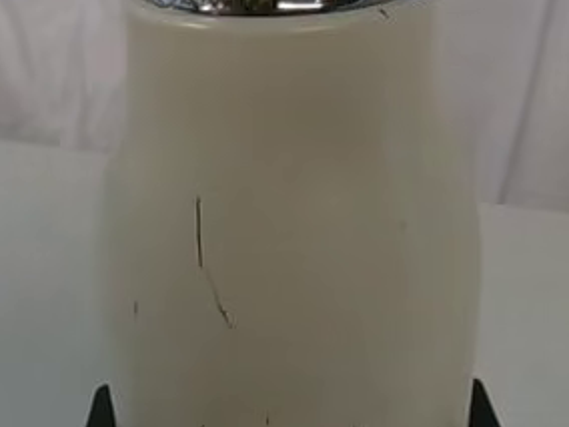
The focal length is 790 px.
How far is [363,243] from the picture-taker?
0.120 meters

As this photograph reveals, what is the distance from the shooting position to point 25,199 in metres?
0.497

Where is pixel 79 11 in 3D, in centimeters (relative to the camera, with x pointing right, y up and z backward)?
(-15.4, 15.2, -57.7)

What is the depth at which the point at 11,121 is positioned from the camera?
0.645 metres

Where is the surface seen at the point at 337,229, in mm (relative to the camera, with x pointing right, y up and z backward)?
(8, -2, -117)

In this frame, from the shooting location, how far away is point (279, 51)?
0.106 metres

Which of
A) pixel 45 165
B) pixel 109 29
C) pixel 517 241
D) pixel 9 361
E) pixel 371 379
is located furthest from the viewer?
pixel 109 29

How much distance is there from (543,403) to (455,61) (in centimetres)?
23.5

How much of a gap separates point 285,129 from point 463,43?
0.398 meters

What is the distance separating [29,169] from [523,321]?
33.8cm

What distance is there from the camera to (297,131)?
0.111 meters

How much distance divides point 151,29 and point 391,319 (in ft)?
0.192

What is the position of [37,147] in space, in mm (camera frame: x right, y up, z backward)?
(-179, 48, -565)

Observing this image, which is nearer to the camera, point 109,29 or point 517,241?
point 517,241

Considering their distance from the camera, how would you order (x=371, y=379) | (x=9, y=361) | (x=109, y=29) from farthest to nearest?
1. (x=109, y=29)
2. (x=9, y=361)
3. (x=371, y=379)

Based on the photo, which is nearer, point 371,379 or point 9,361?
point 371,379

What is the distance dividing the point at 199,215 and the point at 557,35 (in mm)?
401

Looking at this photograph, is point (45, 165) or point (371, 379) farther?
point (45, 165)

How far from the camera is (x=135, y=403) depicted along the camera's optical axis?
142mm

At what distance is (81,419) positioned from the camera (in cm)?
32.5

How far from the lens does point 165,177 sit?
0.119 meters

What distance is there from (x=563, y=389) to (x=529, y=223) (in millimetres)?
139

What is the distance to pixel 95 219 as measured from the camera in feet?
1.545
